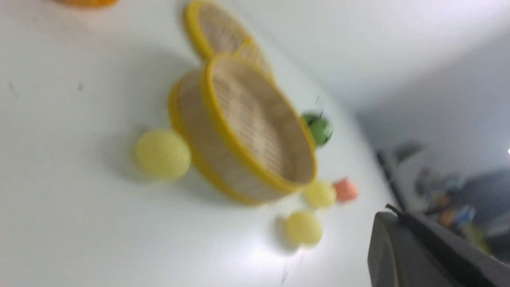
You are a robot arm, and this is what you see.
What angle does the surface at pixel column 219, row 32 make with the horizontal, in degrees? 3
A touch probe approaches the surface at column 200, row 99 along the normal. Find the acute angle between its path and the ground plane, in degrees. 6
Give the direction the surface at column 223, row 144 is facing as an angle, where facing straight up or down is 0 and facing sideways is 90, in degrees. 79
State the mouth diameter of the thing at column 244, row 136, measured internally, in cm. 19.3
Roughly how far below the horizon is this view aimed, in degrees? 25
